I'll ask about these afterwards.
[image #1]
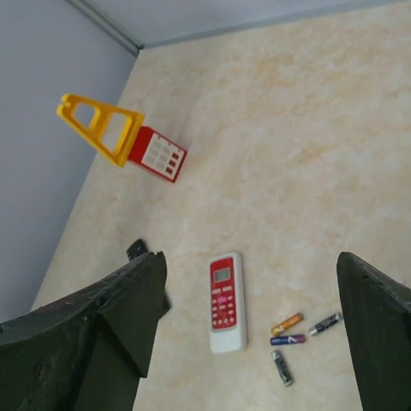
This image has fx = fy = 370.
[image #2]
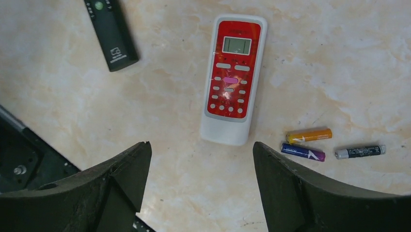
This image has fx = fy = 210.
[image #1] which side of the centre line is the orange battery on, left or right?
Right.
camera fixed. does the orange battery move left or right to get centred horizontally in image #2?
Left.
